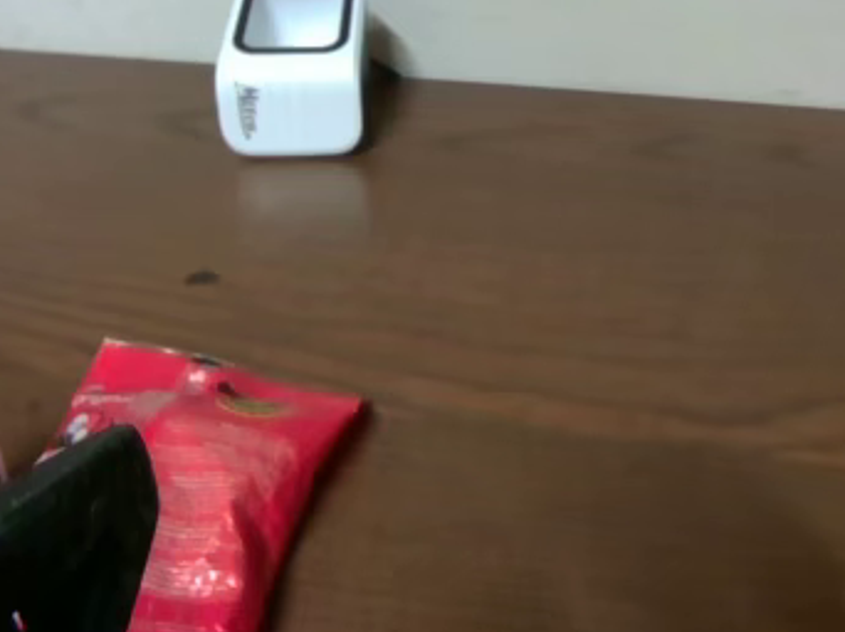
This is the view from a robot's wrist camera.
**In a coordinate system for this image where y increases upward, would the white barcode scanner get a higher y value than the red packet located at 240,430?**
yes

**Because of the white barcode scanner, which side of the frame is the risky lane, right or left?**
left

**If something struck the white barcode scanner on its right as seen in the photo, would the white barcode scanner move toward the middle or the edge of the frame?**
the edge

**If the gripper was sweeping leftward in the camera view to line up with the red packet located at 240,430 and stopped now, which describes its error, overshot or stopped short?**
stopped short

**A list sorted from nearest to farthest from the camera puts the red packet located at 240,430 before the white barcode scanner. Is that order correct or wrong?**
correct

